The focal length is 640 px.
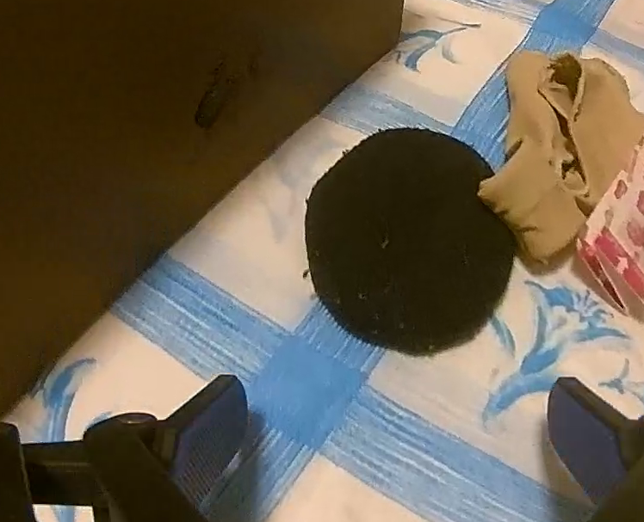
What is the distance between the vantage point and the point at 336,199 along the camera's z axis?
21.0cm

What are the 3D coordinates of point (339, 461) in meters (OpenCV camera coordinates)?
(0.004, 0.055, 0.171)

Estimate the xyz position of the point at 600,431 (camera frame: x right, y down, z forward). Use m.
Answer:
(0.050, 0.032, 0.106)

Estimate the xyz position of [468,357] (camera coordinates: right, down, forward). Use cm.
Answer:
(4.3, 2.9, 18.7)

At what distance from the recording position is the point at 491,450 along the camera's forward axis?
0.559ft

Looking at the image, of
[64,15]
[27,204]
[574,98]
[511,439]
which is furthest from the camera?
[574,98]

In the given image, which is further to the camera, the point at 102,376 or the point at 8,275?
the point at 102,376

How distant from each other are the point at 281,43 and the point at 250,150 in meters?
0.040

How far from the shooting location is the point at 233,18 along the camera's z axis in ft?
0.583

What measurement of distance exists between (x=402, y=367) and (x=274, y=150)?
9.8cm

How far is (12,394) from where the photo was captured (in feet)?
0.581

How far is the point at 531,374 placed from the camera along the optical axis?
0.183 metres

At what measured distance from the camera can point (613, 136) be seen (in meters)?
0.218

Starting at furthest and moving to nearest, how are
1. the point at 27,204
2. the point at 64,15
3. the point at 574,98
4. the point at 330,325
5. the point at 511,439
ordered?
1. the point at 574,98
2. the point at 330,325
3. the point at 511,439
4. the point at 27,204
5. the point at 64,15

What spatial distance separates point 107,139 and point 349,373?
0.310ft

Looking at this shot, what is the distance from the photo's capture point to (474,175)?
21.4 centimetres

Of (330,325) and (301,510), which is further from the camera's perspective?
(330,325)

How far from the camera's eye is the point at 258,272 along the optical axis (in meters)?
0.207

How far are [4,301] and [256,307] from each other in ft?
0.255

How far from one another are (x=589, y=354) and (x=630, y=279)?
27 millimetres

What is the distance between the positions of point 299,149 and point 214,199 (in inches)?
1.55

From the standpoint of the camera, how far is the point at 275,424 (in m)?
0.178

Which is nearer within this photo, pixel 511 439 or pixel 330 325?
pixel 511 439
